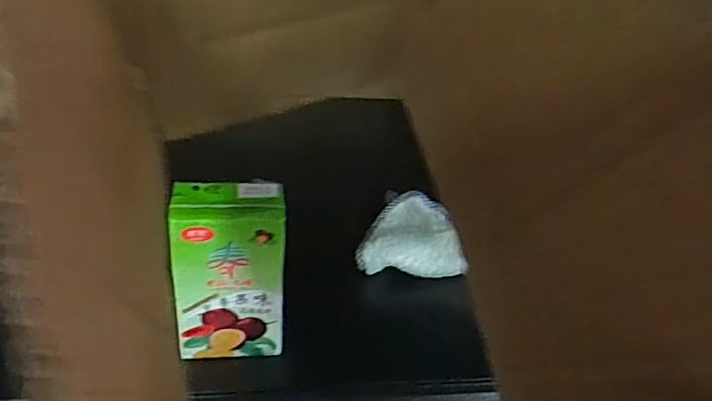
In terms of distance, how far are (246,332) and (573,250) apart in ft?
0.786

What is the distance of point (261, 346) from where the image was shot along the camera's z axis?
0.357 meters

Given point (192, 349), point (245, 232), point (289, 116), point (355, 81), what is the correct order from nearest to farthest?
point (355, 81) → point (245, 232) → point (192, 349) → point (289, 116)

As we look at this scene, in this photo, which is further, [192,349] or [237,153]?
[237,153]

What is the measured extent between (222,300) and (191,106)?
0.501 feet

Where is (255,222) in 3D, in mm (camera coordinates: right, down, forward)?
(-57, 12, 312)

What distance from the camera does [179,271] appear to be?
319mm

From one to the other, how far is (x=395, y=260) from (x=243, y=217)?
0.504ft

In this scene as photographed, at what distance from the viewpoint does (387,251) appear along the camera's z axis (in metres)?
0.430

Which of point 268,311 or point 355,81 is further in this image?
point 268,311

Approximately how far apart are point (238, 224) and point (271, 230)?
0.061 ft

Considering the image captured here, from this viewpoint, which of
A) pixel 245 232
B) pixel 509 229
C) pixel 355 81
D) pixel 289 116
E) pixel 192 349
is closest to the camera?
pixel 509 229

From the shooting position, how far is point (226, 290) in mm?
333

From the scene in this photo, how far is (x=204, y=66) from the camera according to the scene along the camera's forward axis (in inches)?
7.77

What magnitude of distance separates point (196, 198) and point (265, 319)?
0.283ft

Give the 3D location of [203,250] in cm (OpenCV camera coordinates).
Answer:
(-8.6, 2.8, 31.6)

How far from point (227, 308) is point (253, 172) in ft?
0.534

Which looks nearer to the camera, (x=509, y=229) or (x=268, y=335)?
(x=509, y=229)

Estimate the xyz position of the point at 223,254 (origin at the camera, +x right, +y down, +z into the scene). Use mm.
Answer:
(-76, 31, 320)

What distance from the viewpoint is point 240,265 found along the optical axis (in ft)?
1.069

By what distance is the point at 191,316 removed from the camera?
1.106ft

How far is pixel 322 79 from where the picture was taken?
235 millimetres

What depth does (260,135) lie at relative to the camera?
18.29 inches
